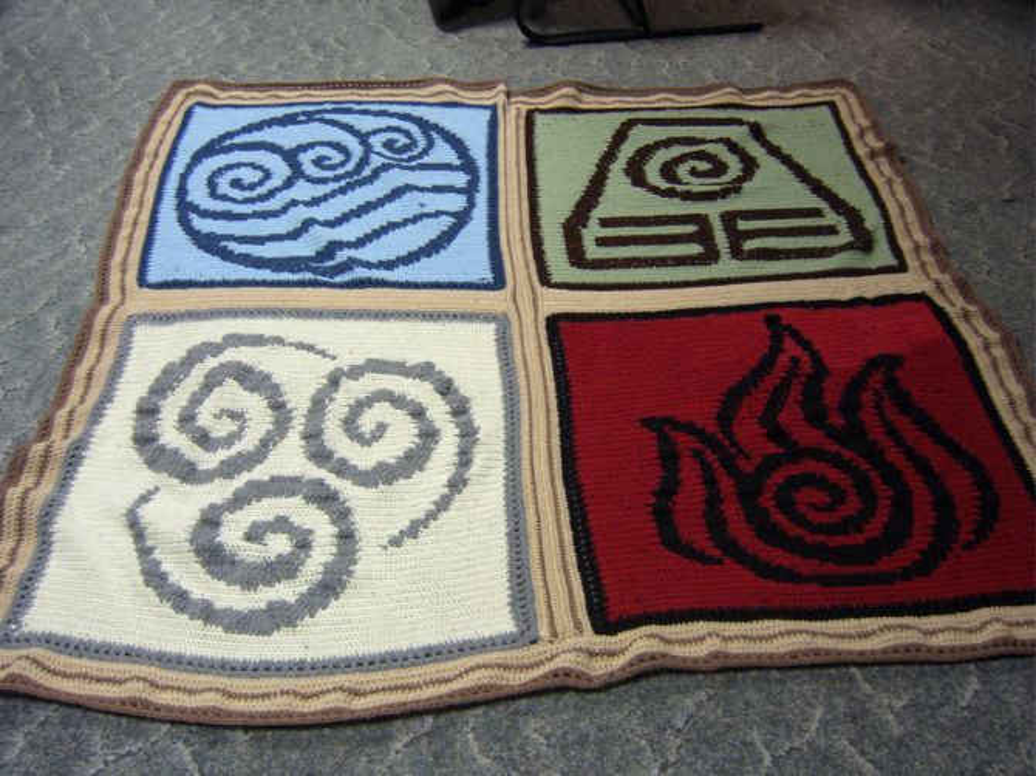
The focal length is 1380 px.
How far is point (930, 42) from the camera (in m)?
3.090
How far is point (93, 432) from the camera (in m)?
2.240
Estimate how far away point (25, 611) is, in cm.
206.2
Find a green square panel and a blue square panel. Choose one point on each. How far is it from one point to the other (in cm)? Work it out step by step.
Green square panel: pixel (701, 198), depth ~ 261.3 cm
Blue square panel: pixel (328, 198), depth ~ 259.9 cm
Offset across the image ~ 70.3 cm
Depth offset = 261.3 - 259.9 = 1.4 cm
Straight-line distance = sqrt(offset across the image**2 + depth offset**2) = sqrt(70.3**2 + 1.4**2) = 70.3 cm
